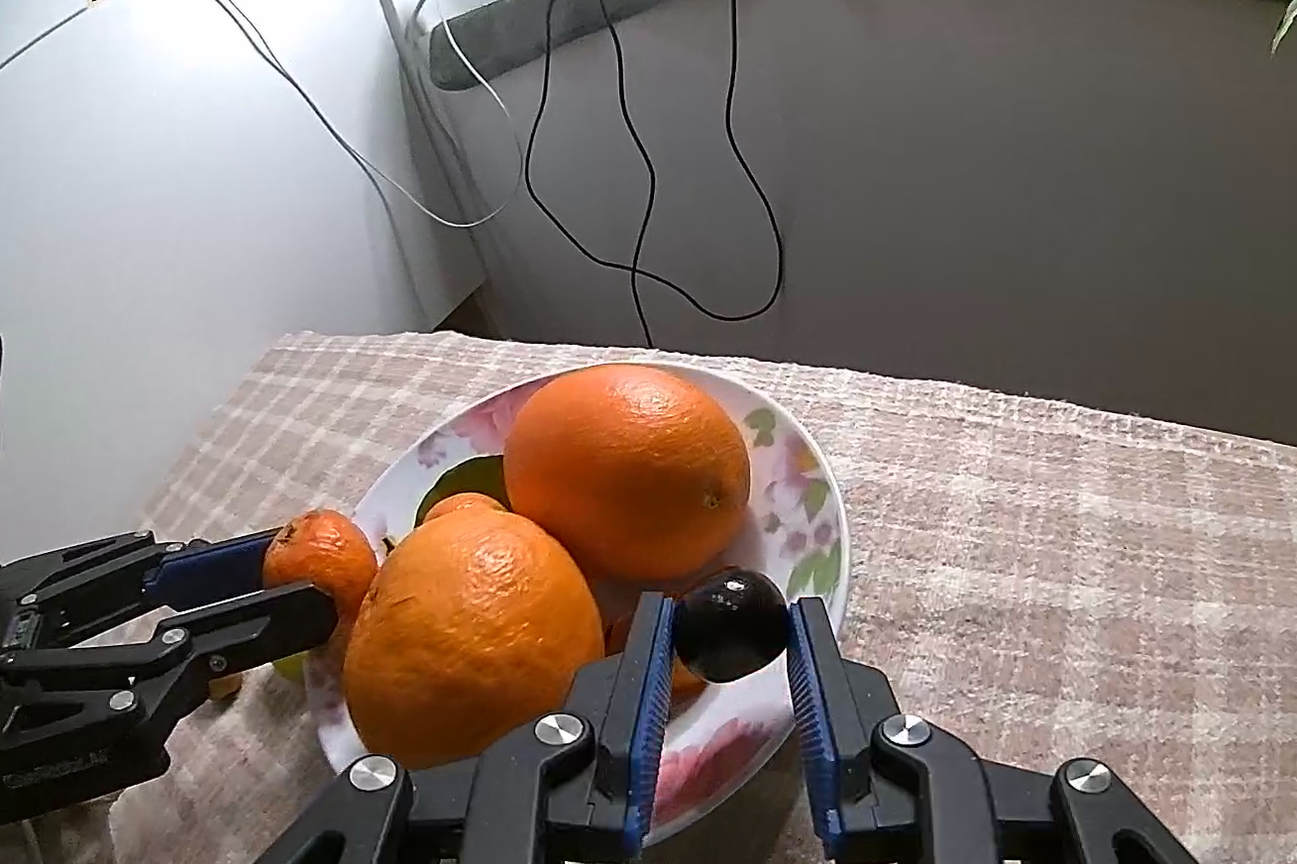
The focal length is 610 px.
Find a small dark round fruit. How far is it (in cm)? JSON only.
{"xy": [731, 623], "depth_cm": 11.1}
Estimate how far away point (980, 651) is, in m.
0.159
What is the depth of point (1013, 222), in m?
0.425
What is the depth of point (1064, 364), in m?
0.496
